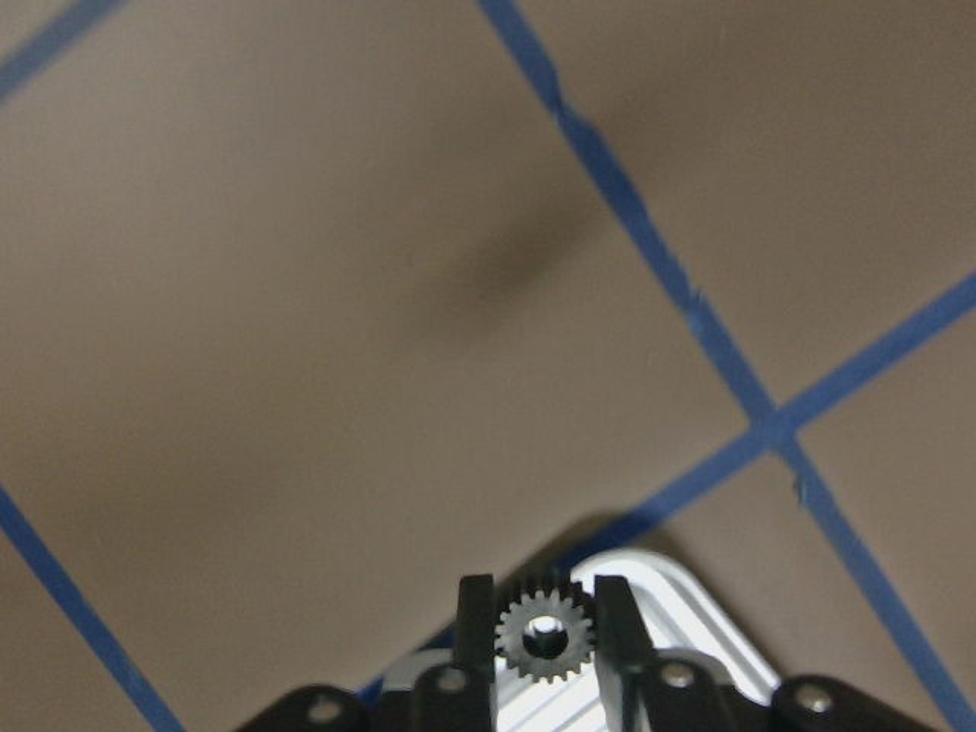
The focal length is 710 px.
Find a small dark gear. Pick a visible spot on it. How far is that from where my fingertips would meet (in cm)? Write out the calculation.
Where the fingertips would meet: pixel (543, 621), depth: about 16.0 cm
Small dark gear: pixel (543, 632), depth: about 15.2 cm
Forward = object depth - fingertip depth = 15.2 - 16.0 = -0.8 cm
Right of the fingertips: about -0.1 cm
Down from the fingertips: about -0.1 cm
Distance = sqrt(forward^2 + right^2 + down^2) = sqrt((-0.8)^2 + (-0.1)^2 + (-0.1)^2) = 0.8 cm
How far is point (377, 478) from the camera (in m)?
0.26
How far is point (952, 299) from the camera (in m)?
0.24
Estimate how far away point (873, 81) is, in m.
0.23
